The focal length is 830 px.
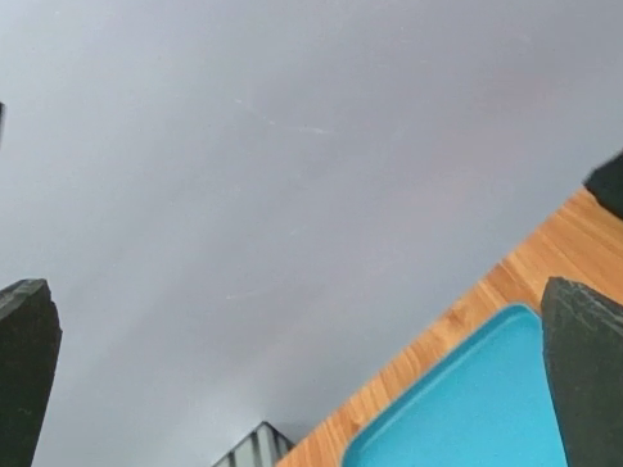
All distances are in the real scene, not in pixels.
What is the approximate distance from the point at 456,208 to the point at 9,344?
629mm

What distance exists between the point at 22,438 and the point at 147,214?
57.7 cm

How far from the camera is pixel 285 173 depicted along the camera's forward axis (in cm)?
70.4

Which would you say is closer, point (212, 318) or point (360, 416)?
point (360, 416)

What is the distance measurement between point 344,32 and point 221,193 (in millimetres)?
169

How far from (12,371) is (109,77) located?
1.836 feet

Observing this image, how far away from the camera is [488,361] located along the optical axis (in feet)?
2.00

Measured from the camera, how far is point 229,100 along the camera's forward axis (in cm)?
67.7

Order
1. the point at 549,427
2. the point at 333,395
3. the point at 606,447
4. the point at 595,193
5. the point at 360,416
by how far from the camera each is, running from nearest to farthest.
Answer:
the point at 606,447 → the point at 549,427 → the point at 595,193 → the point at 360,416 → the point at 333,395

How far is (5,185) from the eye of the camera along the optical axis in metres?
0.68

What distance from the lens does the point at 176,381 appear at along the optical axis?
763 mm

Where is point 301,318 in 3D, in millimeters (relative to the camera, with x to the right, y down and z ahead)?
(-10, 77, 754)

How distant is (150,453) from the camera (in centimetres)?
78.7

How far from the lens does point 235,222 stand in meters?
0.71

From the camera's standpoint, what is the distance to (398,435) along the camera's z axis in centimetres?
62.4

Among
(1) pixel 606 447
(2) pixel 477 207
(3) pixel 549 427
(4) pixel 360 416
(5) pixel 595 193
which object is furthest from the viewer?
(2) pixel 477 207

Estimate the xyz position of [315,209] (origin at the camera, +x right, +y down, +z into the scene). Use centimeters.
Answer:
(0.3, -2.1, 71.8)

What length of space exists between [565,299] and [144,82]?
0.56m

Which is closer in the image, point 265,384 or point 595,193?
point 595,193

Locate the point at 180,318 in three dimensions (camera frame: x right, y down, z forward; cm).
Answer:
(-11.7, 7.6, 74.0)

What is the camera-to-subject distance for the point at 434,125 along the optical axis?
0.70m

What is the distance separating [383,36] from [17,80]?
29.6cm

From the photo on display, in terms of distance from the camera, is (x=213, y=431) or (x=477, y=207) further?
(x=213, y=431)
